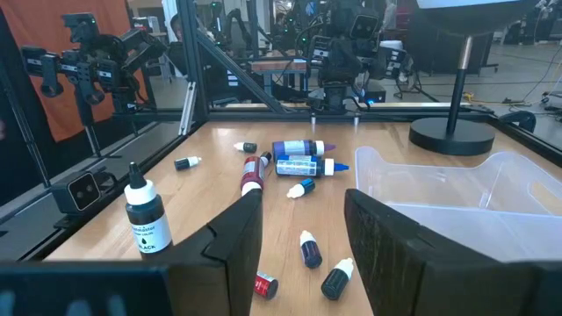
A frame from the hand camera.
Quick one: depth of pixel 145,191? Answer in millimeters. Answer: Around 280 mm.
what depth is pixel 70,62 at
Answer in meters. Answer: Roughly 0.70 m.
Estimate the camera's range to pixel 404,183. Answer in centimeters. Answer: Around 44 cm.
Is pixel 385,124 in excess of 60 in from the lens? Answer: No
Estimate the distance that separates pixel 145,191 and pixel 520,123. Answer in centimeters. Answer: The distance is about 76 cm.
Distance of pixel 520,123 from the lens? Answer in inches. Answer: It's 25 in away.
